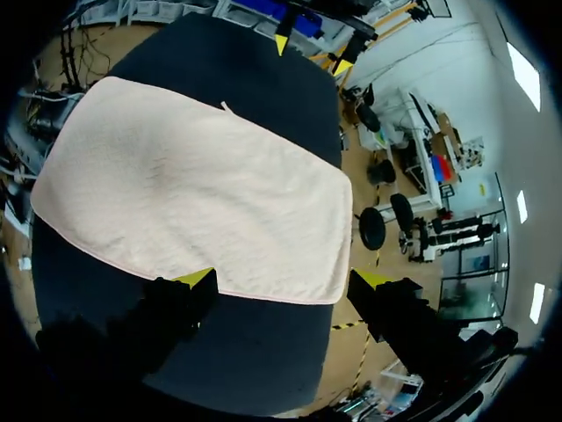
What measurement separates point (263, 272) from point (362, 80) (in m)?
2.406

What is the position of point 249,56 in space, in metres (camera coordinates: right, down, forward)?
(-0.105, -0.451, 0.404)

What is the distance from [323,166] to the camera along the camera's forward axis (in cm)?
44.4

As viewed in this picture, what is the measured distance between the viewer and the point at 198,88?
0.309 meters

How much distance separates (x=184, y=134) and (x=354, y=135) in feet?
6.257

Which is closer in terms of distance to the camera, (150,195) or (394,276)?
(150,195)

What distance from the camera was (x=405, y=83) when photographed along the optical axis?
150.9 cm

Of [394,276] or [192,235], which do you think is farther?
[394,276]

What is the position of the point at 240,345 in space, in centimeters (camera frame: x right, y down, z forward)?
(-8.1, 24.6, 25.9)

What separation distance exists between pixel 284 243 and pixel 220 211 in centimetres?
13.4

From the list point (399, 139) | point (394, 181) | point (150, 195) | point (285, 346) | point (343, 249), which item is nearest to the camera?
point (150, 195)

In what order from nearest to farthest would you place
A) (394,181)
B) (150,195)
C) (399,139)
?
(150,195) → (394,181) → (399,139)

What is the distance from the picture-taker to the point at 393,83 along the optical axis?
1.583m

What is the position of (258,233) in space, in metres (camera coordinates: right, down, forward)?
(-0.048, 0.044, 0.328)

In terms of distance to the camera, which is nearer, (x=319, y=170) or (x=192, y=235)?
(x=192, y=235)

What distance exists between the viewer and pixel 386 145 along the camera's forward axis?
1.760 metres

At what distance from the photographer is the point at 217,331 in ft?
0.813

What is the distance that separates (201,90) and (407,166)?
2829mm

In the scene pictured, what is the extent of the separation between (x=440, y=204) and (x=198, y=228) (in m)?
1.787

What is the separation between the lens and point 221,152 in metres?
0.322

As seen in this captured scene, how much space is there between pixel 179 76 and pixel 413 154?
2.851m

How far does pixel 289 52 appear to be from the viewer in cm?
50.6

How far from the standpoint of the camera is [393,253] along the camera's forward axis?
1.815 m
